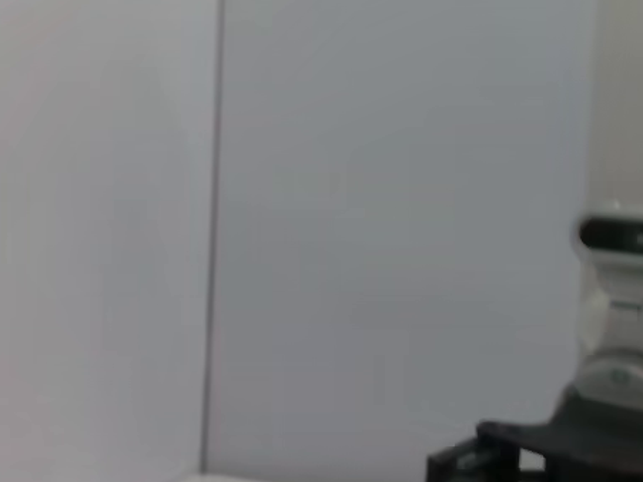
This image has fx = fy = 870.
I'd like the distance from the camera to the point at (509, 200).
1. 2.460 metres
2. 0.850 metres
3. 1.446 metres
2
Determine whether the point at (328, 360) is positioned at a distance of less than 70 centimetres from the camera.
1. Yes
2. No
2
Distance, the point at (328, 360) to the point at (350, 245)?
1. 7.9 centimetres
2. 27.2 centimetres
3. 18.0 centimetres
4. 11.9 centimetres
4
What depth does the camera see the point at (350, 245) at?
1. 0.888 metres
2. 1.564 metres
1
